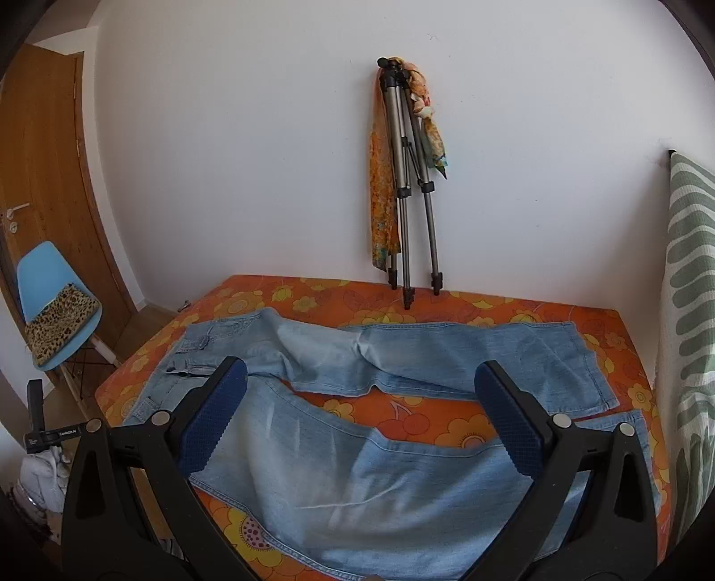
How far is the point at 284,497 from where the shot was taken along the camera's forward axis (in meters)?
0.25

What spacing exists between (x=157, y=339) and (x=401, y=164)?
0.76 metres

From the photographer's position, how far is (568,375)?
0.34 meters

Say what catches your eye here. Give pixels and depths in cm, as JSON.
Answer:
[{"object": "orange flower-print cover", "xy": [491, 308], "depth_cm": 55.5}, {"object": "folded tripod", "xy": [405, 188], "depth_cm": 47.6}]

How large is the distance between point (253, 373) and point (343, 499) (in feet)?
0.91

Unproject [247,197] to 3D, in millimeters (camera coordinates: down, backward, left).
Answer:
(-247, -732, 324)

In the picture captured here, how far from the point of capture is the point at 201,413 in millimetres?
71

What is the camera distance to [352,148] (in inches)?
21.73

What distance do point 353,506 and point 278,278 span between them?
2.253 ft

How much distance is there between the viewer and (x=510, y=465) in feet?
0.83

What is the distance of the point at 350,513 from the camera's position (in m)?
0.24

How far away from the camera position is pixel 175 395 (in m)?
0.40

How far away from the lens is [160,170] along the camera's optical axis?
2.742 ft

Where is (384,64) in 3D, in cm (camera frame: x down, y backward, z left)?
(-39.9, -38.9, -4.7)

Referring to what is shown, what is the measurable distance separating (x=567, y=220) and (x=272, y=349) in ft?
2.10

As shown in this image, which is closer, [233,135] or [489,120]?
[489,120]

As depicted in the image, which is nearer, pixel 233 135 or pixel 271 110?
pixel 271 110
